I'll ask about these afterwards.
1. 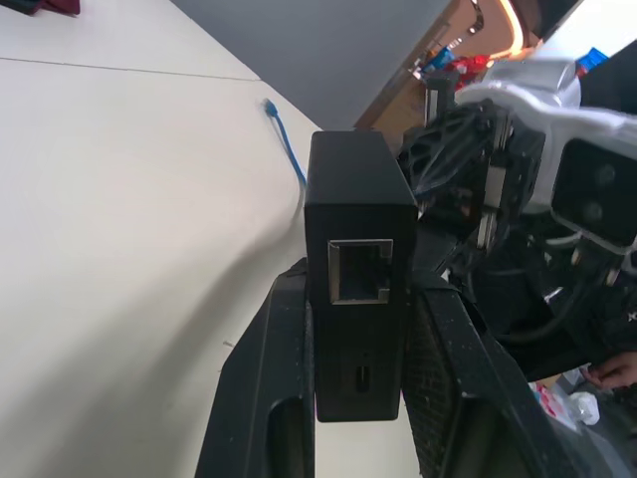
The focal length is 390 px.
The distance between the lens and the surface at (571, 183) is 159 mm.
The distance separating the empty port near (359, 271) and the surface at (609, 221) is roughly 131 mm.
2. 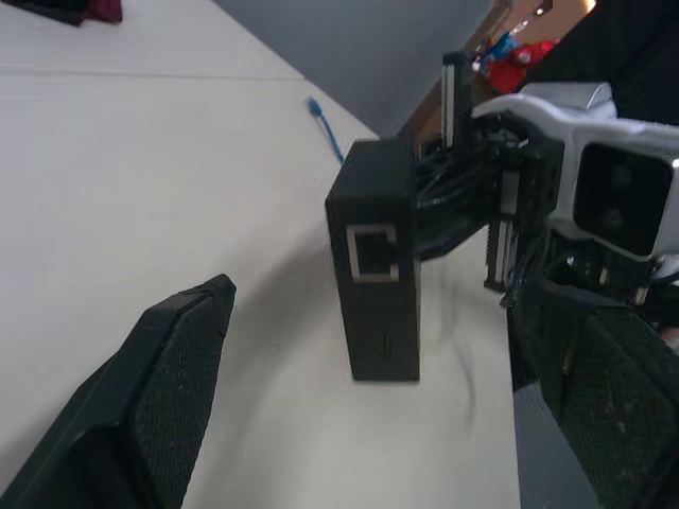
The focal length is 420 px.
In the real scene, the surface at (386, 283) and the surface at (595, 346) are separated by 45 mm, point to point.
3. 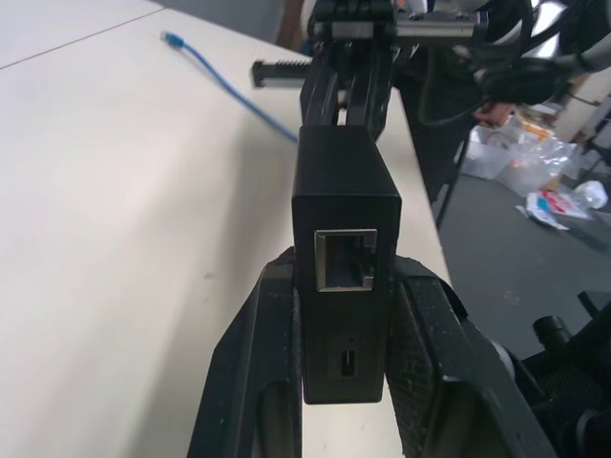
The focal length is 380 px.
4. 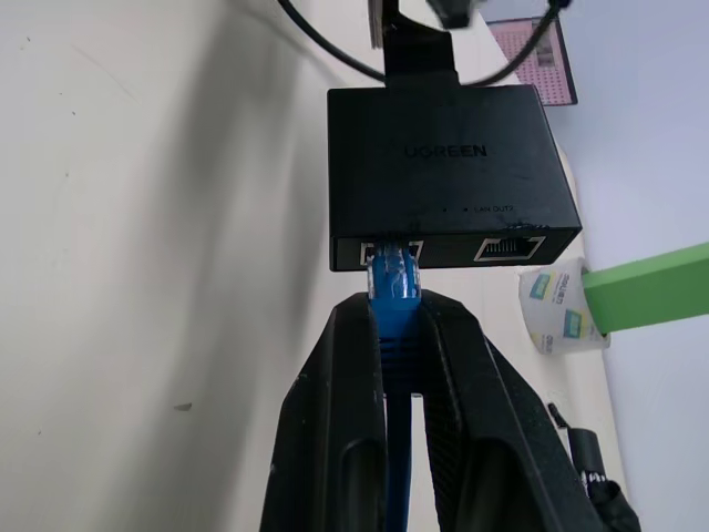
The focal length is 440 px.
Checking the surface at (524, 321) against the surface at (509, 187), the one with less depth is the surface at (509, 187).
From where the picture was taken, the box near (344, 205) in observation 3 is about 70 mm away.
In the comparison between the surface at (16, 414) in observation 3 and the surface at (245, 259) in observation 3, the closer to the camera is the surface at (16, 414) in observation 3.
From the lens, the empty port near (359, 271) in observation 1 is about 74 mm away.
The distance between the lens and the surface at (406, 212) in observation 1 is 71 mm.
